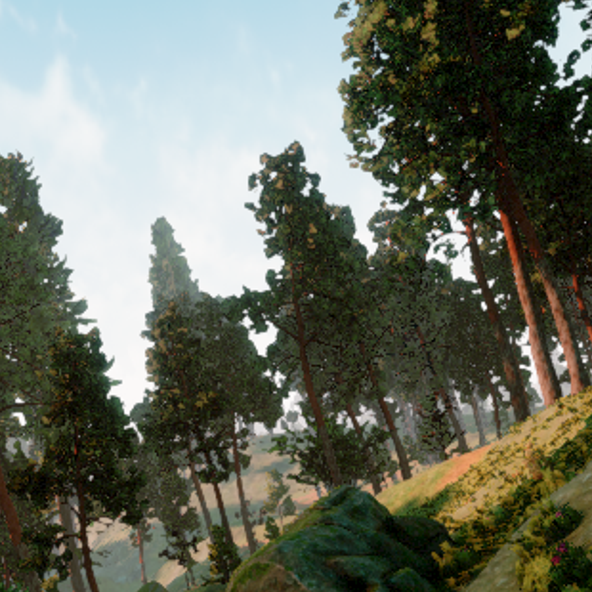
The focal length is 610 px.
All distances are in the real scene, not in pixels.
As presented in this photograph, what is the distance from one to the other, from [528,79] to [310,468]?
121ft

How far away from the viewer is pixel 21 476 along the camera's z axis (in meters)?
35.4

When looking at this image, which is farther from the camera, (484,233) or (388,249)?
(388,249)

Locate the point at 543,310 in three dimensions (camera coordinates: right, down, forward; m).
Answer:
(18.01, 1.42, 47.11)

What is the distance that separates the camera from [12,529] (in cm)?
5583

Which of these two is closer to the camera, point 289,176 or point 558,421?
point 558,421

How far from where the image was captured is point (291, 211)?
2329 inches

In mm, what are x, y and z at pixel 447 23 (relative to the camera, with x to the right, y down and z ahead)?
(8763, -15800, 39770)

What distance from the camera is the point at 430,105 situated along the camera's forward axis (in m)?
38.2

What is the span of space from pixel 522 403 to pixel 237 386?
98.5 feet

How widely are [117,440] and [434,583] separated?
3075 centimetres

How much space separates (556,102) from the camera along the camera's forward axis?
36.0 metres

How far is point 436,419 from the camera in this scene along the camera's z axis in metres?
47.9

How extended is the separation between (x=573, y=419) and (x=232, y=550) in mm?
28565

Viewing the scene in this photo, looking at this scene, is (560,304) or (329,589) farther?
(560,304)

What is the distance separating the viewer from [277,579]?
8.26 meters

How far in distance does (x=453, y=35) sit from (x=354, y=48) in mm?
6434

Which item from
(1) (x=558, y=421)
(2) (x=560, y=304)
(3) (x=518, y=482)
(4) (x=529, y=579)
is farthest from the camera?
(2) (x=560, y=304)

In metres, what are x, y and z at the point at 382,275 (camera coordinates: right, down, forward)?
(9.60, -1.80, 71.93)

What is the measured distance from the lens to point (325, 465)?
58206mm

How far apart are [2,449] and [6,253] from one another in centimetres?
2227

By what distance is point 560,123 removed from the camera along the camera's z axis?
115ft

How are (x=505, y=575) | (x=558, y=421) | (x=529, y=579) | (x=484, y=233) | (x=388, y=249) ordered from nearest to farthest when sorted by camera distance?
(x=529, y=579)
(x=505, y=575)
(x=558, y=421)
(x=484, y=233)
(x=388, y=249)
